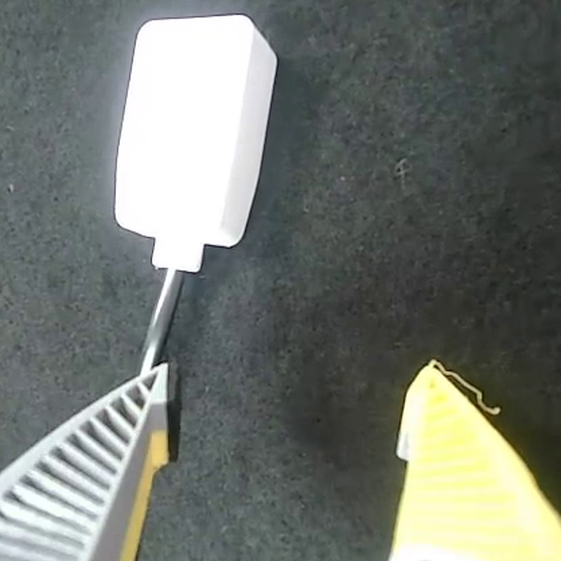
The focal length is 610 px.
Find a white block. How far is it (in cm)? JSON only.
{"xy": [193, 127], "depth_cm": 13.7}
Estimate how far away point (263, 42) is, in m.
0.14
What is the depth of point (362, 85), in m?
0.14
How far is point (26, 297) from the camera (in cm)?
17.5
